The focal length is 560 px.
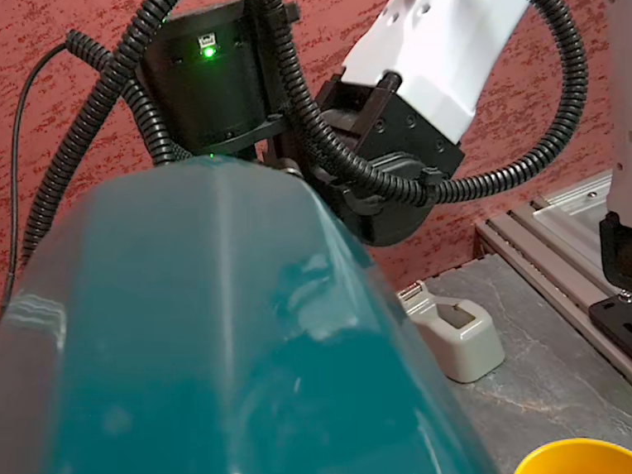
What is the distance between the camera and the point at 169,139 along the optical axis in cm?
23.9

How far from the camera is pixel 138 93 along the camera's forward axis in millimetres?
229

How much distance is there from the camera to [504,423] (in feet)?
1.752

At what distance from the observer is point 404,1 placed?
303 millimetres

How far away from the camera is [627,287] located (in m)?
0.472

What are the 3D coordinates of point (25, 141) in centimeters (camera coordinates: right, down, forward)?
(-36.1, -11.0, 63.4)

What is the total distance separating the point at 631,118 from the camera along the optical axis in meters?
0.417

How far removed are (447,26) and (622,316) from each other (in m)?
0.402

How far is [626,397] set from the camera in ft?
1.715

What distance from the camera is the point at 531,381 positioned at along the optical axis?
1.844ft

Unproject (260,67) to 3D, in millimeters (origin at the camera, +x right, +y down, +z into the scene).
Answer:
(-27, -70, 244)

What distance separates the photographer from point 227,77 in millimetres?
233

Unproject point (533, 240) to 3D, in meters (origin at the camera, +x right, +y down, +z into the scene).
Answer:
(0.253, 0.003, 0.732)

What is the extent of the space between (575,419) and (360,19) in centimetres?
44.0
